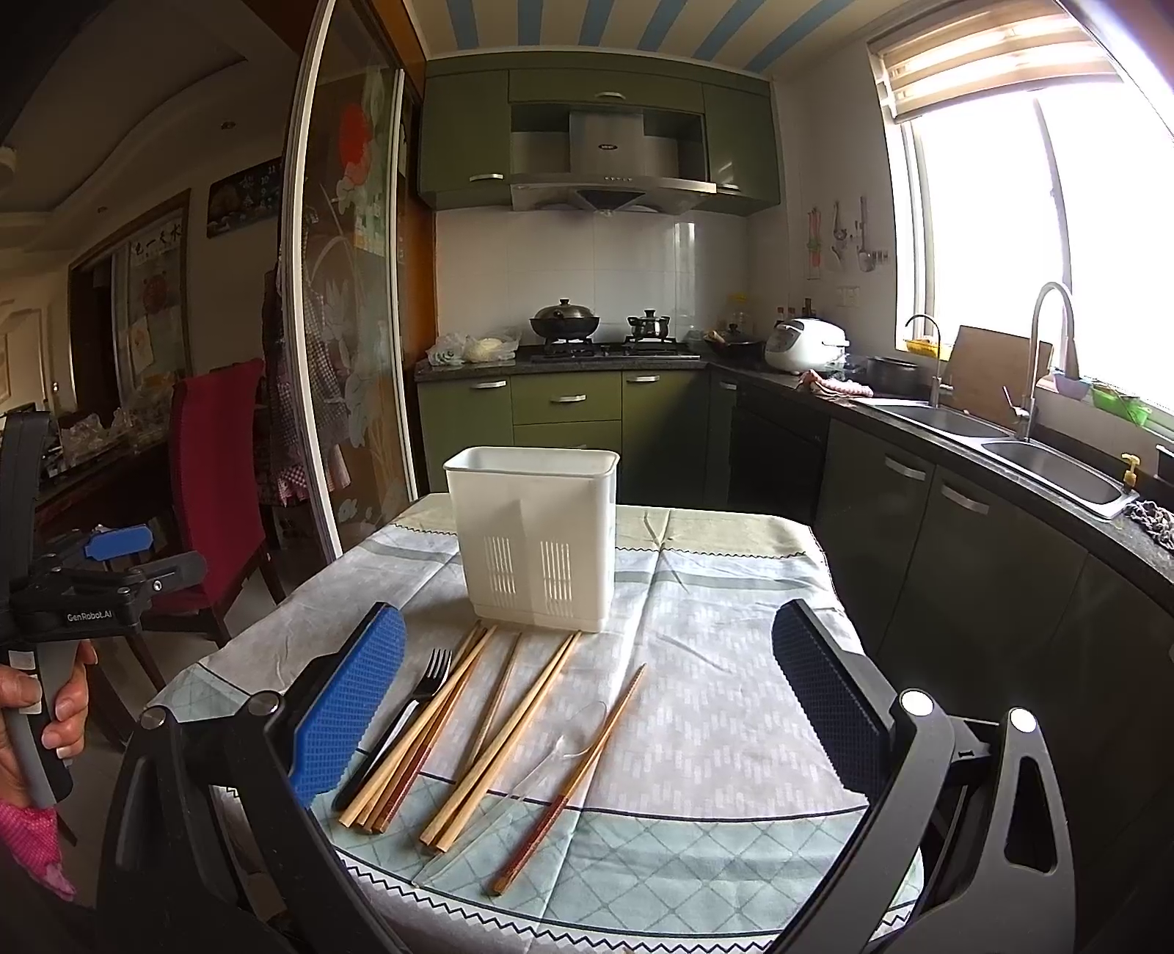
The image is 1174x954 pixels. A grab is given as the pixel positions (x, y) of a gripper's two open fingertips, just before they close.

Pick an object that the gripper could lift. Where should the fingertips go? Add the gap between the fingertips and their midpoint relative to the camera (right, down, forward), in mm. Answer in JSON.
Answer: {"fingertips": [[404, 719], [443, 729]], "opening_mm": 34, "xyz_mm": [-121, 182, 294]}

